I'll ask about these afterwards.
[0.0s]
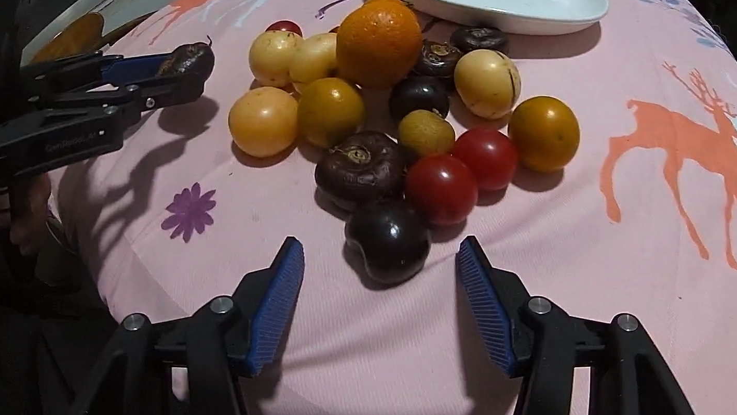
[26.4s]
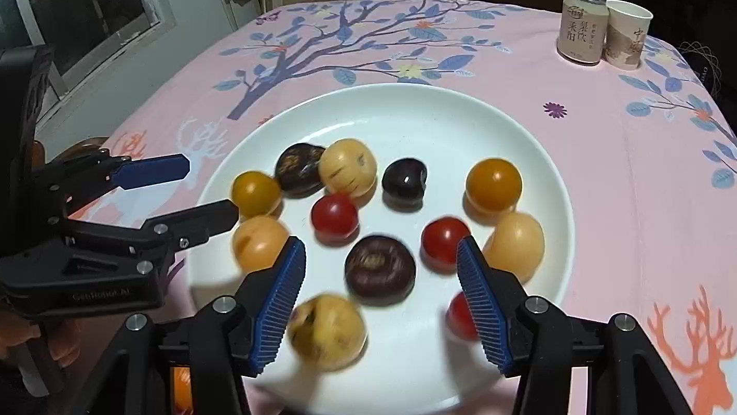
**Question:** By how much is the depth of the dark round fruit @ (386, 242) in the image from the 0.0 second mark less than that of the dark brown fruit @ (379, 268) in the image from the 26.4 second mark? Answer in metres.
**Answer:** 0.061 m

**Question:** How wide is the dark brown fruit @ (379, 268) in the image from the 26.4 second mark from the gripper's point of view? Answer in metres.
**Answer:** 0.041 m

